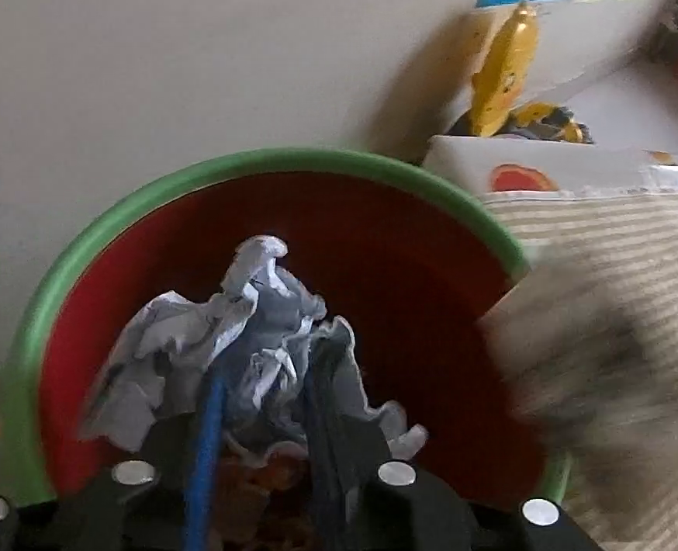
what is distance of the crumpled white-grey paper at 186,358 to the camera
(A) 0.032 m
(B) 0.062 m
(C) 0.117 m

(C) 0.117 m

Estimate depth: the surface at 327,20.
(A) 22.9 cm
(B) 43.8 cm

(B) 43.8 cm

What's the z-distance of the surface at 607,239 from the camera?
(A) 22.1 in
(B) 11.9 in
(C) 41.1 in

(B) 11.9 in

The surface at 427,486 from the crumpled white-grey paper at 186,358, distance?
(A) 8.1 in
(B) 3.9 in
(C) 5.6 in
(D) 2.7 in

(D) 2.7 in

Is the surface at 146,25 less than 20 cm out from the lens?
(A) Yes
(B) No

(B) No

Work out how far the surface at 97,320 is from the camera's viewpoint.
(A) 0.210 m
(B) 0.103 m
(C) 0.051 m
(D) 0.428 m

(A) 0.210 m

